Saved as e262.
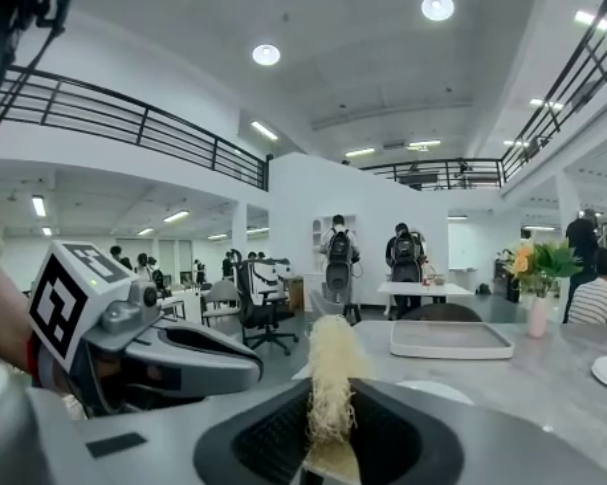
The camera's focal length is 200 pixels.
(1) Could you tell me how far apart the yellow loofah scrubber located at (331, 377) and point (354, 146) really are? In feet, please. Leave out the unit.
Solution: 22.6
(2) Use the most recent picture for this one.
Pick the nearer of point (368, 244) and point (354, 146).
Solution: point (368, 244)
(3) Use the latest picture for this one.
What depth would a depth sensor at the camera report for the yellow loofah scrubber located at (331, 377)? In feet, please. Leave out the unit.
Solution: 0.3
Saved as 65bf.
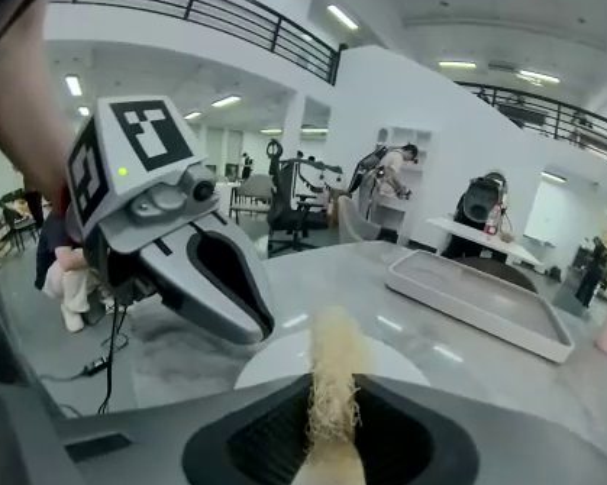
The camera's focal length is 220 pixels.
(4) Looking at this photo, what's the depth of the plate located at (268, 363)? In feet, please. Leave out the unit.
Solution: 0.5
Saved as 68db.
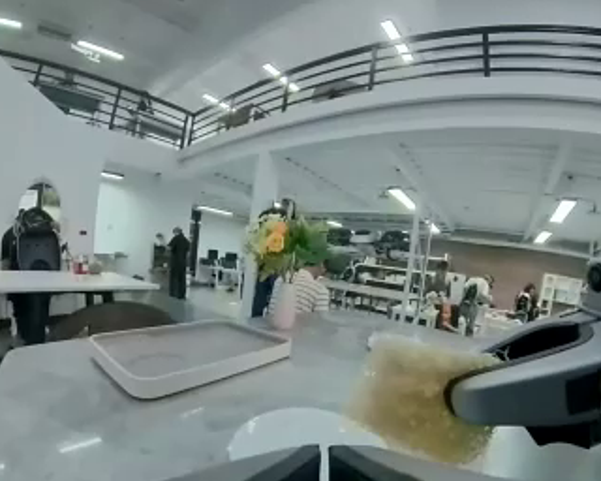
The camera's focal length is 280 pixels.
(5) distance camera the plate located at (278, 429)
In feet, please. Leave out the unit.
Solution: 0.8
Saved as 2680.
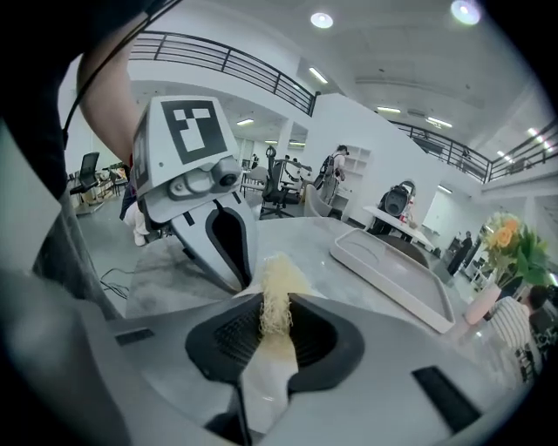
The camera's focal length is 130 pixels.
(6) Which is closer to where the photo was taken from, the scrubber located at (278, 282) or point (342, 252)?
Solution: scrubber located at (278, 282)
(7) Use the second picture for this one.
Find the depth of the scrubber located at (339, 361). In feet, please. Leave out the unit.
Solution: 0.3
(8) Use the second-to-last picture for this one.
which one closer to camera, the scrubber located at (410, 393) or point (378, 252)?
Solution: scrubber located at (410, 393)
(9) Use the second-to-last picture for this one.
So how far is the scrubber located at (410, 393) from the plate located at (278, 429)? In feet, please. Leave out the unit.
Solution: 0.6
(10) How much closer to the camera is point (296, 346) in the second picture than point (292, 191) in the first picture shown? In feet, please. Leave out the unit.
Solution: 14.1
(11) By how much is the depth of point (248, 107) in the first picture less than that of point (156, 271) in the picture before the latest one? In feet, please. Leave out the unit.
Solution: 3.4
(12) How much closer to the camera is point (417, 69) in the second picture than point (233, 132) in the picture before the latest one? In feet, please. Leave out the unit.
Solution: 5.3
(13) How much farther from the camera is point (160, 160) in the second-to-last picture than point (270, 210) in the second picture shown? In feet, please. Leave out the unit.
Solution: 10.0
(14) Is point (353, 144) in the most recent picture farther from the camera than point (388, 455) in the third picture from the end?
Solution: Yep
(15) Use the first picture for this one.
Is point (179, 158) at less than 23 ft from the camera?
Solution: Yep
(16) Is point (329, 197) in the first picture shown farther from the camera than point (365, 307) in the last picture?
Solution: Yep
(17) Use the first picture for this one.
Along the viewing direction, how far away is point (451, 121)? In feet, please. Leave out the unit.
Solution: 14.5
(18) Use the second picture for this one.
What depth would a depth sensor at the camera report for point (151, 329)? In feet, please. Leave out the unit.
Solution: 0.6
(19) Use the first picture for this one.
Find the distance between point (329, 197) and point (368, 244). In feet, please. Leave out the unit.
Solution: 4.1
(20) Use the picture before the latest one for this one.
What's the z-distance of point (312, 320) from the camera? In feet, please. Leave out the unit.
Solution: 2.9
